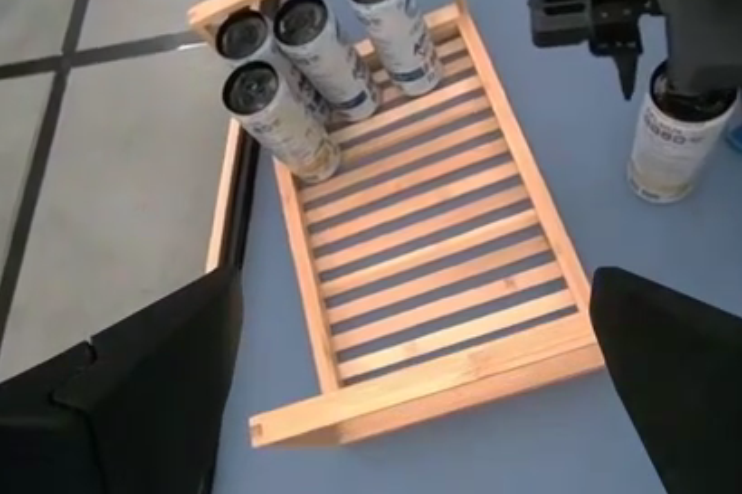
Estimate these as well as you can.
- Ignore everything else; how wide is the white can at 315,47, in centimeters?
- About 4.9 cm across.
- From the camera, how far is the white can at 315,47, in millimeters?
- Approximately 522 mm.
